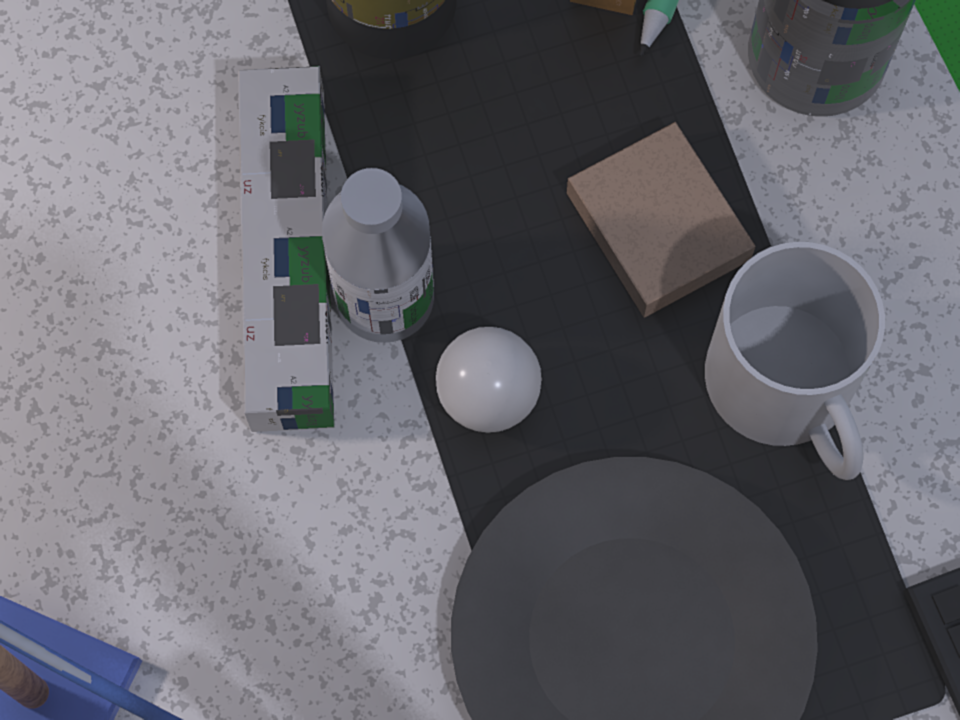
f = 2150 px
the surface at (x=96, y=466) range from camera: 1174 mm
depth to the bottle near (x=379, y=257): 1084 mm
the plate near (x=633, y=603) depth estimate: 1144 mm
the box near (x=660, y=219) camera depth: 1190 mm
